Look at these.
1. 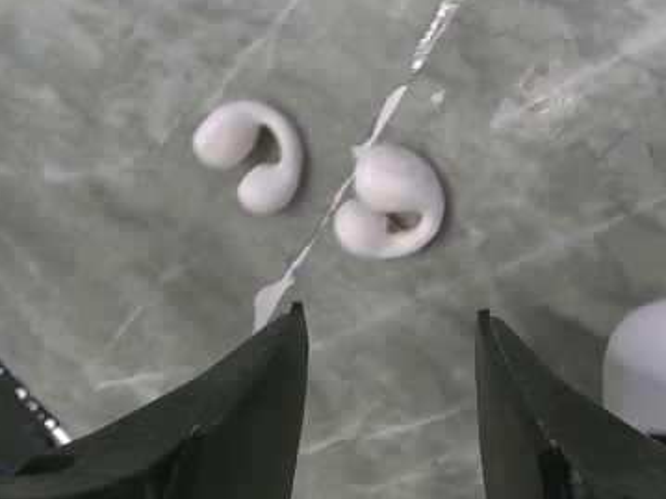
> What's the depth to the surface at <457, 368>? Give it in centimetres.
17.7 cm
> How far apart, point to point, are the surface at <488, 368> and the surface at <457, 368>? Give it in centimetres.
5.8 cm
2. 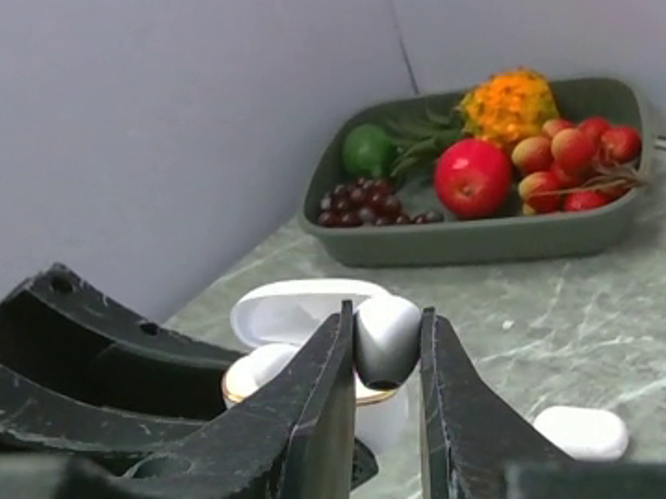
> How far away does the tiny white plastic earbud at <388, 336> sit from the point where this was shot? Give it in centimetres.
13.9 cm
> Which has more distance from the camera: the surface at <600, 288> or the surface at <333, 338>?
the surface at <600, 288>
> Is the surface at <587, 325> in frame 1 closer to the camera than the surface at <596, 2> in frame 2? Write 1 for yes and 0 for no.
1
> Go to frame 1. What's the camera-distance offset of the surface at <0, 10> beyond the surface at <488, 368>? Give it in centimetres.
10.4 cm
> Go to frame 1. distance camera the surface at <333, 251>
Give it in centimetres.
18.6 cm
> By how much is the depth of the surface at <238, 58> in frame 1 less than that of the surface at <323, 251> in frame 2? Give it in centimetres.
61.5 cm
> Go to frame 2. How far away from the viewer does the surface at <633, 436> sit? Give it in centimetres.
50.8 cm
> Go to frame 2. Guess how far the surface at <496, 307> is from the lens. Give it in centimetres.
65.0 cm
